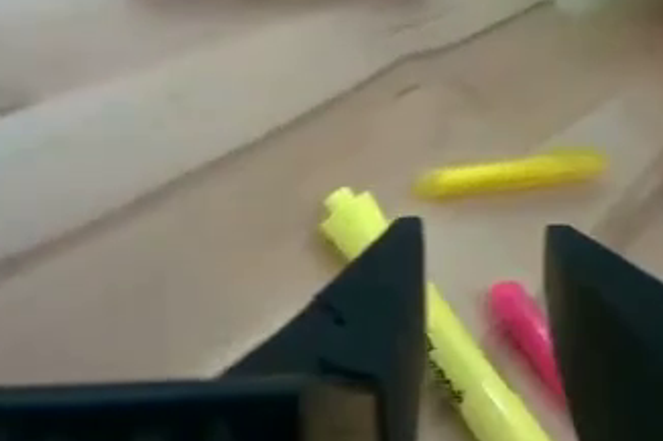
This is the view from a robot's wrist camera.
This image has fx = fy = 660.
Operator: tool tip to the pink marker at <527, 340>, distance please
Give it in m. Number only.
Robot: 0.123
Operator: left/right distance from the fingertips to the yellow marker at <448, 372>
Give it in m. Number only. Use signs: + is right.
Robot: -0.006
Operator: wrist camera: gripper needs up or down to point at the yellow marker at <448, 372>?
Robot: down
